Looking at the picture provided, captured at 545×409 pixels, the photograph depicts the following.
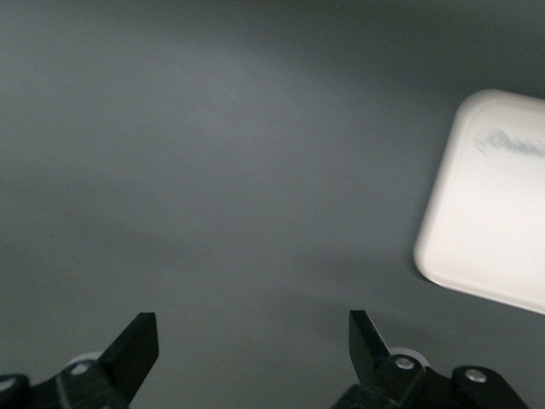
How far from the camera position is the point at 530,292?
0.379 metres

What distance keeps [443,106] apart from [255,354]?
38.2 cm

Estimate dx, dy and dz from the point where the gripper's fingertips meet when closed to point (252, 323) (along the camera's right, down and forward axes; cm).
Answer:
(-1.9, 8.8, 26.6)

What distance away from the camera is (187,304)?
1.442 ft

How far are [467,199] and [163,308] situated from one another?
405 millimetres

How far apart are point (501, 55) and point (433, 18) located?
0.085 meters

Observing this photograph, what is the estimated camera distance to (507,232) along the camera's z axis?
14.80 inches

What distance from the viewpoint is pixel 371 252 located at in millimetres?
400

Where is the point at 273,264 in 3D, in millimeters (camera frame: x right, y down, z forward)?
(-2, 71, 418)

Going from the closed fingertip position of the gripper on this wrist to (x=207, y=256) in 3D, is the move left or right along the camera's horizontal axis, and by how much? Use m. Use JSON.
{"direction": "left", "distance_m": 0.078}

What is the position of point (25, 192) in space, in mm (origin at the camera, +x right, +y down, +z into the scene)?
(-349, -21, 456)

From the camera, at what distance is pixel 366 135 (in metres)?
0.387

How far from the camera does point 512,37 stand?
1.172ft

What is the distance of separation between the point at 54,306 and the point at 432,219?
52.2 centimetres

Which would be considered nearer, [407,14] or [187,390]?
[407,14]

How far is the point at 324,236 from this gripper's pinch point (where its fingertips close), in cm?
25.3

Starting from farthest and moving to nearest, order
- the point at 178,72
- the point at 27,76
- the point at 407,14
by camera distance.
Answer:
the point at 27,76 → the point at 178,72 → the point at 407,14

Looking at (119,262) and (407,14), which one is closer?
(407,14)

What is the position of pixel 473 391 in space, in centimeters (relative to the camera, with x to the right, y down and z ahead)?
(5.5, 5.1, 9.1)

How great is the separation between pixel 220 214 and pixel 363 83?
23.3 cm

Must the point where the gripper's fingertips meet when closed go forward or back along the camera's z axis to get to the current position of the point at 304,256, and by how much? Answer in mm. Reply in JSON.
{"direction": "forward", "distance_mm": 248}

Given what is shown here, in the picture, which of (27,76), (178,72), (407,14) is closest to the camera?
(407,14)

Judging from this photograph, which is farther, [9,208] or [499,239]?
[9,208]

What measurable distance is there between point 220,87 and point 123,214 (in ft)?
0.689

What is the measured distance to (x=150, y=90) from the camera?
417 millimetres

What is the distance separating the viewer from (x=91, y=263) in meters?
0.453

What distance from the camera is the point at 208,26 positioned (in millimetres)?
399
